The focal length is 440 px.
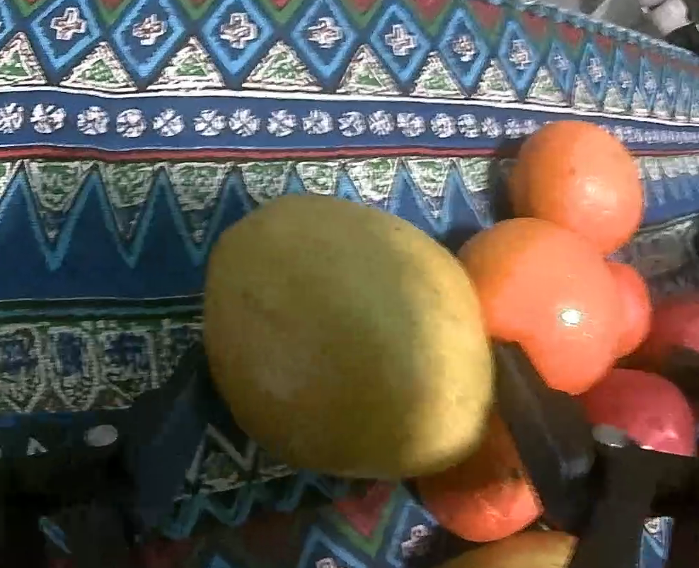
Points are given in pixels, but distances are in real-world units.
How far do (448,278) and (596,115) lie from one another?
0.202 meters

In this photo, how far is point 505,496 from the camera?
0.382ft

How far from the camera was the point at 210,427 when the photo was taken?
12.5cm

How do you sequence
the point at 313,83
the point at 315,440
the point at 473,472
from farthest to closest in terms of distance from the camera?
the point at 313,83 → the point at 473,472 → the point at 315,440

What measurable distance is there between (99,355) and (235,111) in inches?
3.85

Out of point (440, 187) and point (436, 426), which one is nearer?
point (436, 426)

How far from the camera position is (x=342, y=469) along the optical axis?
0.099 m

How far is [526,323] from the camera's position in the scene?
117mm

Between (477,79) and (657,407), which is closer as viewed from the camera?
(657,407)

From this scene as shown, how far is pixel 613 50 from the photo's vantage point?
229 millimetres

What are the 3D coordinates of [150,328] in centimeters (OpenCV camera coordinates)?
(-6.0, 1.5, 12.2)

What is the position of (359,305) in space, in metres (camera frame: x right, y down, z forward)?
(0.002, 0.005, 0.092)

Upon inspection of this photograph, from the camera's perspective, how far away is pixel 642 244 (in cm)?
22.8

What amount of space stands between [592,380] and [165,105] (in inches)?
6.98

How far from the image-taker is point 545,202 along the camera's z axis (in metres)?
0.155

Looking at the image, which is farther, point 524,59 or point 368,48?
point 524,59

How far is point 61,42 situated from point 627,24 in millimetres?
1206

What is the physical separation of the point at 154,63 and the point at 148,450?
0.134 meters

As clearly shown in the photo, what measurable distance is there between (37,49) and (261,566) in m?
0.194

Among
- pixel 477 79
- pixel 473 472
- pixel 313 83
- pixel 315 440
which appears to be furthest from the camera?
pixel 477 79

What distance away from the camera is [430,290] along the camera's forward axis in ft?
0.326

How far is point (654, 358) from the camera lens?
0.528 ft

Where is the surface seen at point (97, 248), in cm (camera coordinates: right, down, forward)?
(-7.8, -0.9, 11.8)
